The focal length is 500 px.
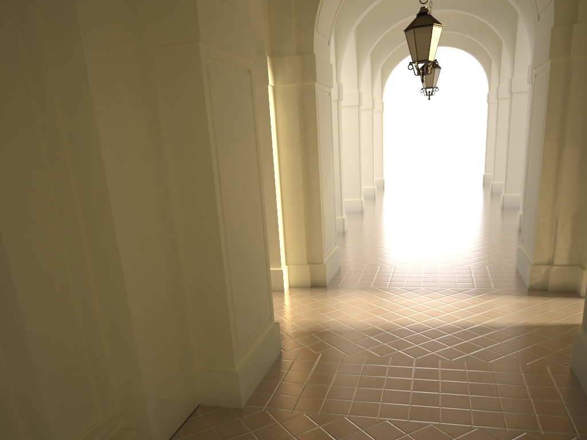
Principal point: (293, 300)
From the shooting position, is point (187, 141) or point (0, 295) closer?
point (0, 295)

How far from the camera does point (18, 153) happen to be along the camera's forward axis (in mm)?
3488

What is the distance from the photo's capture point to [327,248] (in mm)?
9677

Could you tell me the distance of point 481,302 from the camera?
26.6 feet

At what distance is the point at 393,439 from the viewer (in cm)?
467

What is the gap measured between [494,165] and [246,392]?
17800mm

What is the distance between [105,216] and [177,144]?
1.14m

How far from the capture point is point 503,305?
7.88 metres

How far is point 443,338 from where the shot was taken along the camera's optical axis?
6802mm

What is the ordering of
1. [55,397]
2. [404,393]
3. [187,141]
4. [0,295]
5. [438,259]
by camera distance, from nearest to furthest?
[0,295] → [55,397] → [187,141] → [404,393] → [438,259]

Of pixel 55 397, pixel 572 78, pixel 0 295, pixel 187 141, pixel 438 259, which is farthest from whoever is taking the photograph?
pixel 438 259

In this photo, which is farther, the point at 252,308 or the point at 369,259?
the point at 369,259

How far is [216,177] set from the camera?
4.75 metres

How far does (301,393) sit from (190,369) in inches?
49.8

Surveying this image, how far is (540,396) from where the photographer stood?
523 cm

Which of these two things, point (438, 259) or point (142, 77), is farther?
point (438, 259)

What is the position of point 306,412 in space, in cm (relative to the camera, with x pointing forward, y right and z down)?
(523, 14, 117)

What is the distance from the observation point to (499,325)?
7.14 meters

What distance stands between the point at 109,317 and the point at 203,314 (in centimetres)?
111

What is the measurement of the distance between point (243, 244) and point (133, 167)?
155cm

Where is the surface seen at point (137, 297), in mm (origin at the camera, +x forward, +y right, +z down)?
(4332, -1343, -26)

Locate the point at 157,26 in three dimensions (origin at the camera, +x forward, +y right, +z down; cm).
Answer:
(436, -118, -238)

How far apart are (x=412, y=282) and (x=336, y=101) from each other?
6469mm
